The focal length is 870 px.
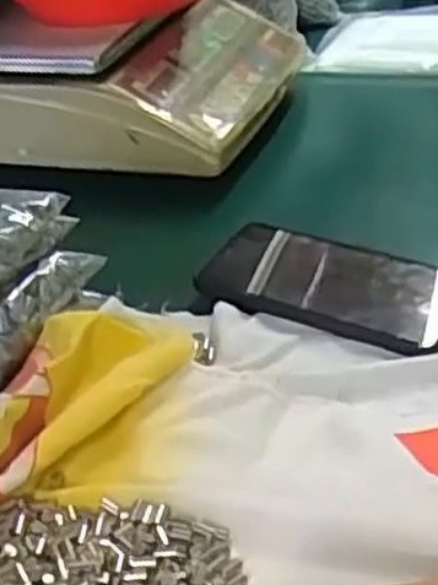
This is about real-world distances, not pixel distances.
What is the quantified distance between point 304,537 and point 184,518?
0.187ft

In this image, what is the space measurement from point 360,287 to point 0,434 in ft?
0.793

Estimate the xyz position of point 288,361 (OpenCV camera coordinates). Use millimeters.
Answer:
(40, 40, 503)

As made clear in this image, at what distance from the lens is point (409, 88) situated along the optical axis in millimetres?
853

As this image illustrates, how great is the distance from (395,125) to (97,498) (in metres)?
0.509

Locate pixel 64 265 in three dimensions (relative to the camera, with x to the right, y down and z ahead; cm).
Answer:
(-9.3, -1.6, 52.5)

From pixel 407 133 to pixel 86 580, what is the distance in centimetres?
55.1

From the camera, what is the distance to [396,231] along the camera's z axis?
0.656m

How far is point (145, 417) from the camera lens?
46.7cm

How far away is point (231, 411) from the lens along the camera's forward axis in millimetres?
463

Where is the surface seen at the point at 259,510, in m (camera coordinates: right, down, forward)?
(0.019, 0.102, 0.406)

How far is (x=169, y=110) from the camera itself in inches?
27.08

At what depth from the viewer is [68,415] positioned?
44.1 cm

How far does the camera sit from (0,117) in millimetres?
714

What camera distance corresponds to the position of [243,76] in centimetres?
76.3

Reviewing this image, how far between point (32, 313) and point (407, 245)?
0.291m

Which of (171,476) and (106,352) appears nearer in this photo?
(171,476)

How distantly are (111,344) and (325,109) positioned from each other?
1.505 ft

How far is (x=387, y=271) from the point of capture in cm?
55.0

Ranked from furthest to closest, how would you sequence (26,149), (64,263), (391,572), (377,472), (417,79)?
(417,79), (26,149), (64,263), (377,472), (391,572)

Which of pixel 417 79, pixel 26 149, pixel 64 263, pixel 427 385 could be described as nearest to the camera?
pixel 427 385

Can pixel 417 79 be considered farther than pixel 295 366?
Yes

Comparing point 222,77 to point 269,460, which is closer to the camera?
point 269,460
